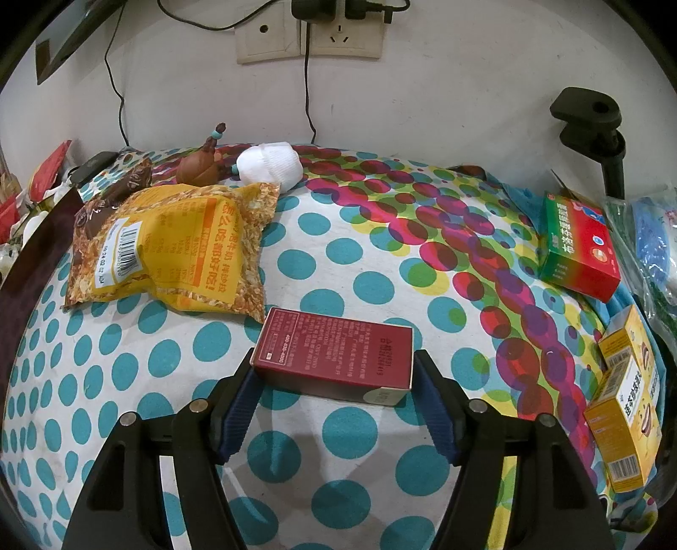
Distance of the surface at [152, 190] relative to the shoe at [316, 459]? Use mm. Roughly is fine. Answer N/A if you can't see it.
N/A
Is a red box visible? Answer yes or no.
Yes
Of the two, the surface at [353, 398] and the surface at [238, 411], which is closest to the camera?
The surface at [238, 411]
